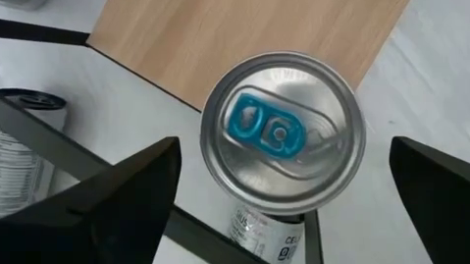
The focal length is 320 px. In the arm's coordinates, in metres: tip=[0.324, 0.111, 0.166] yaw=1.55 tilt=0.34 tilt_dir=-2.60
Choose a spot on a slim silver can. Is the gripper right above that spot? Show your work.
Slim silver can: at (282, 133)
Spot straight below the gripper: (290, 148)
Offset right in the image ≈ -0.002 m
Offset up in the image ≈ 0.006 m
Image right, in the arm's axes = (cos(yaw), sin(yaw)) = (cos(1.55), sin(1.55)) = (0.021, 1.000)
Image up, in the arm's axes = (-sin(yaw), cos(yaw)) = (-1.000, 0.021)
Move = offset right × image right + offset up × image up = -0.002 × (0.021, 1.000) + 0.006 × (-1.000, 0.021) = (-0.006, -0.002) m
New position = tip + move = (0.324, 0.111) + (-0.006, -0.002) = (0.318, 0.109) m
Distance to move = √((-0.006)² + (-0.002)²) = 0.006 m
Lined up (within 0.02 m)? 0.006 < 0.02, so yes
